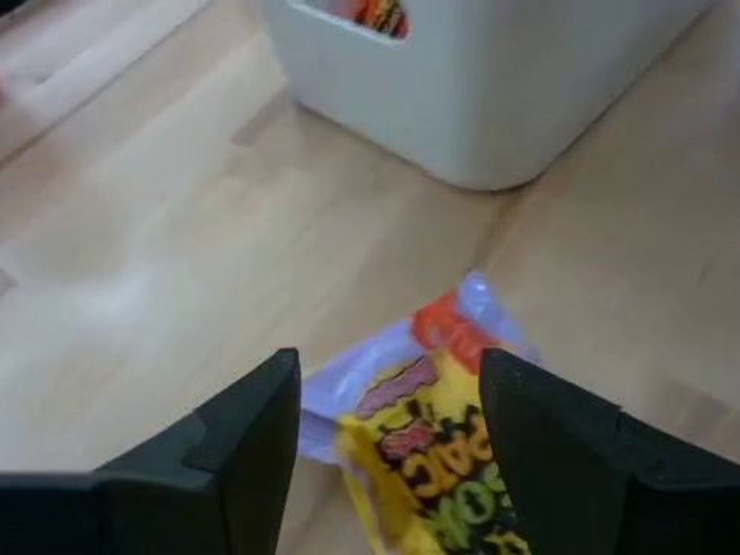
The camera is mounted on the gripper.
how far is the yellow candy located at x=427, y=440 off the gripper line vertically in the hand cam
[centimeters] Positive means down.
+2.0
